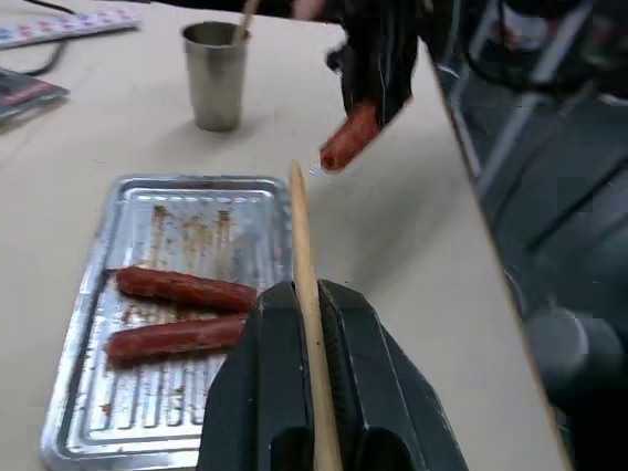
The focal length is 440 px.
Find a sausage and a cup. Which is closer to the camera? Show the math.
Sausage: pixel (135, 281), depth ≈ 27.6 cm
Cup: pixel (213, 60), depth ≈ 40.1 cm
Depths: 27.6 < 40.1
Closer: sausage
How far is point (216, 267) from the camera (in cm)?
31.7
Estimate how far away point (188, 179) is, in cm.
37.4
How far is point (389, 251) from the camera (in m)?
0.345
